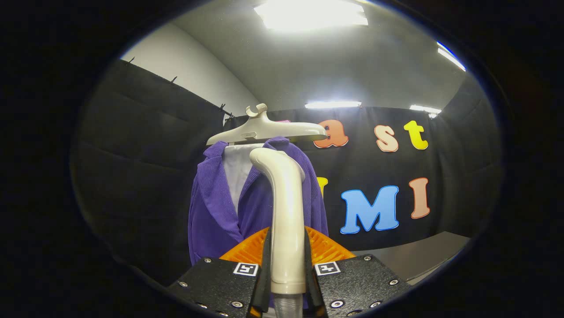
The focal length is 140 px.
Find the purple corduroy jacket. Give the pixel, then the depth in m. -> (216, 207), 0.280 m
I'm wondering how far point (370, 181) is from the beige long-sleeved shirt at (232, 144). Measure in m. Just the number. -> beige long-sleeved shirt not visible
